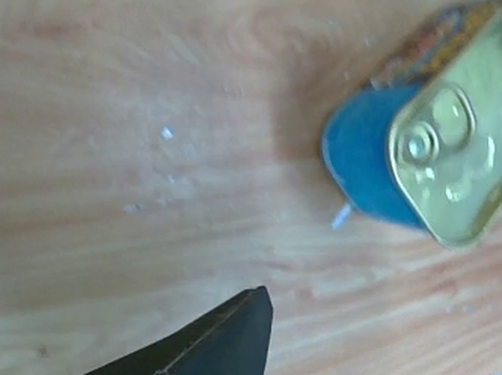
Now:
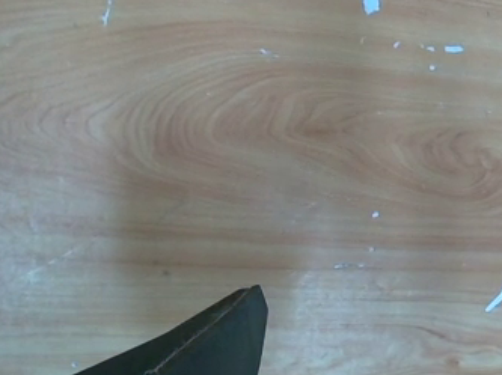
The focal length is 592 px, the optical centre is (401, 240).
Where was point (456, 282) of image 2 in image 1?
[290, 200]
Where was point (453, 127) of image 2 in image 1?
[249, 5]
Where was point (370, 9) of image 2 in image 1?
out of view
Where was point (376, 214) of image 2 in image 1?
[167, 133]
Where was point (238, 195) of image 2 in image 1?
out of view
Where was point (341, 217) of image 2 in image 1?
[119, 144]
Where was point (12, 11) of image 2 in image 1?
out of view
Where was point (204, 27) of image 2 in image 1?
out of view
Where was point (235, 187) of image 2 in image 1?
out of view
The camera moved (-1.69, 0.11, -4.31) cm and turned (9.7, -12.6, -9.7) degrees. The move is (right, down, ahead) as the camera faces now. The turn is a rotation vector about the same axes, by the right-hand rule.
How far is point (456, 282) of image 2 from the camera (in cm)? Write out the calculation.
In image 1: (290, 200)
Lens distortion: small
Corrected for the turn = (290, 200) rotated by (-9.7, 12.6, 9.7) degrees = (421, 293)
Parallax in x = 421 - 456 = -35 px
Pixels from centre = 421 - 401 = 20 px
Depth = (focal length · move right - pixels from centre · move ahead) / parallax = (592 · (-1.69) - 20 · (-4.31)) / (-35) = (-1000.48 - (-86.2)) / (-35) = -914.28 / (-35) = 26.1 cm
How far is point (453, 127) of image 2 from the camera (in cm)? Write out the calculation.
In image 1: (249, 5)
Lens distortion: small
Corrected for the turn = (249, 5) rotated by (-9.7, 12.6, 9.7) degrees = (416, 109)
Parallax in x = 416 - 453 = -37 px
Pixels from centre = 416 - 401 = 15 px
Depth = (focal length · move right - pixels from centre · move ahead) / parallax = (592 · (-1.69) - 15 · (-4.31)) / (-37) = (-1000.48 - (-64.65)) / (-37) = -935.83 / (-37) = 25.3 cm
